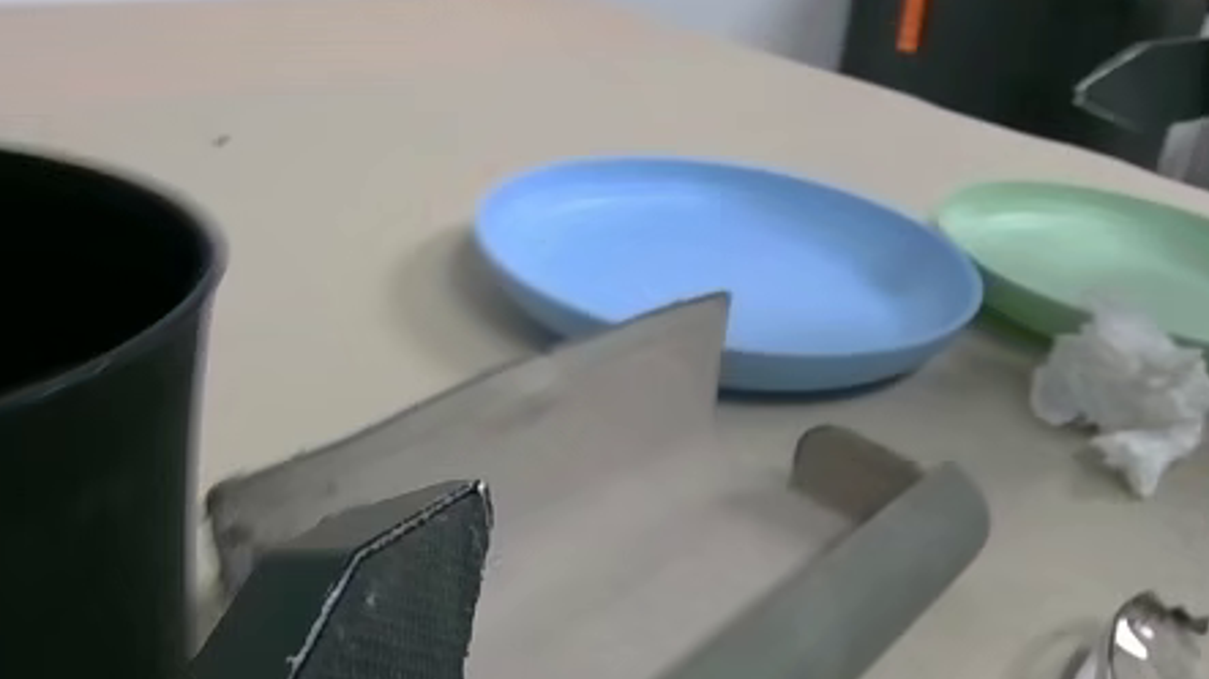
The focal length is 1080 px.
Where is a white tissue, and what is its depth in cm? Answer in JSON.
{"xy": [1120, 377], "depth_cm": 35.7}
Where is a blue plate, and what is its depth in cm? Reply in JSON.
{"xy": [852, 293], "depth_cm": 42.6}
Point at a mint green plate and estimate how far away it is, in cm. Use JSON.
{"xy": [1057, 252], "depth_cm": 52.2}
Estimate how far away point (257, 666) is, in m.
0.064
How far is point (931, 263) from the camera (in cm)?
42.8
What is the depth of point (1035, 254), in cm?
51.0
